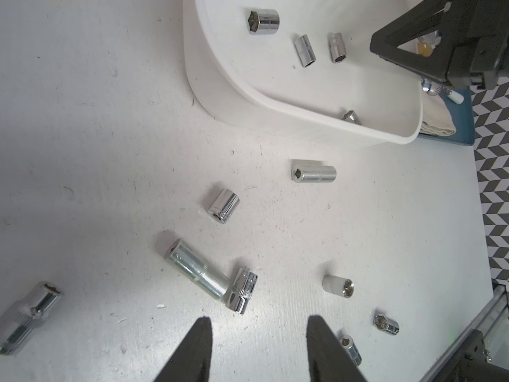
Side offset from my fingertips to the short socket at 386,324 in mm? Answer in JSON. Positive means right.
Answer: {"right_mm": 166}
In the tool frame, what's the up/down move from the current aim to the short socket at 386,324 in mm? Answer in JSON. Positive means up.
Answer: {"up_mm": -163}
